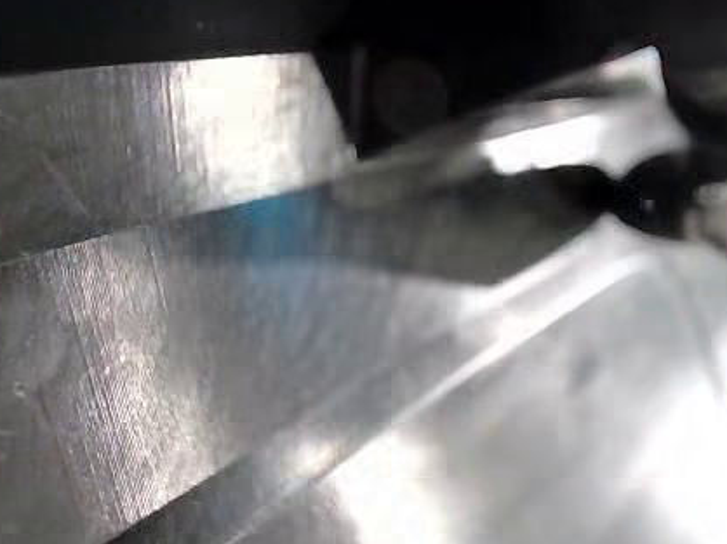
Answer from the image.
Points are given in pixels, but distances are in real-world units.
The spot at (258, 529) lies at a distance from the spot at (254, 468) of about 7 mm.
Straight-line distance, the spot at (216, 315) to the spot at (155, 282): 9 mm.
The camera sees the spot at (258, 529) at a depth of 71 mm.
